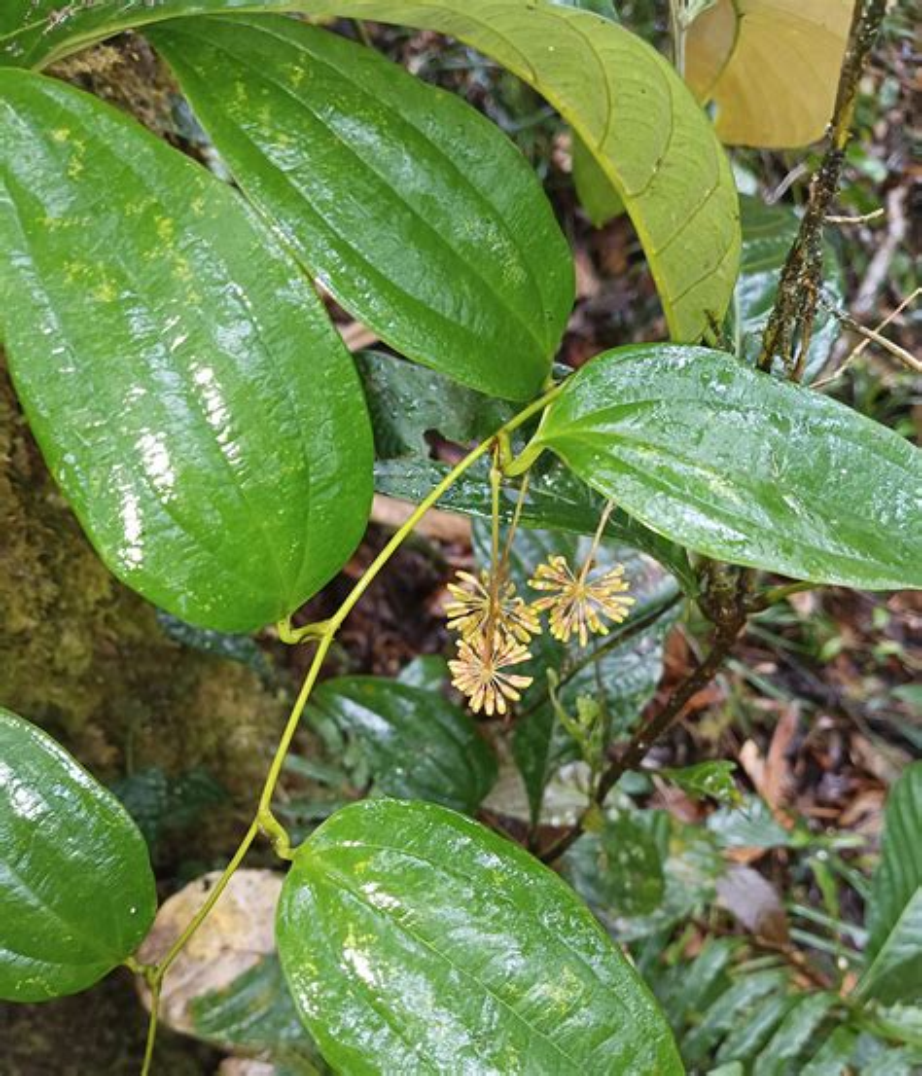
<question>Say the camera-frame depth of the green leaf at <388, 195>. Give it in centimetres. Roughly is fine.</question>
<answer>40 centimetres</answer>
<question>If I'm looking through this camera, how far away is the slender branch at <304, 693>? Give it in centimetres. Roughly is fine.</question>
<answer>37 centimetres</answer>
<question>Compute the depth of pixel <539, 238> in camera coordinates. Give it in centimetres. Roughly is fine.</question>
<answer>41 centimetres</answer>
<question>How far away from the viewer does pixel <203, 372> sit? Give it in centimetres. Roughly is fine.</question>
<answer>36 centimetres</answer>
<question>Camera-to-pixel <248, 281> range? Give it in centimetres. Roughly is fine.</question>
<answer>36 centimetres</answer>
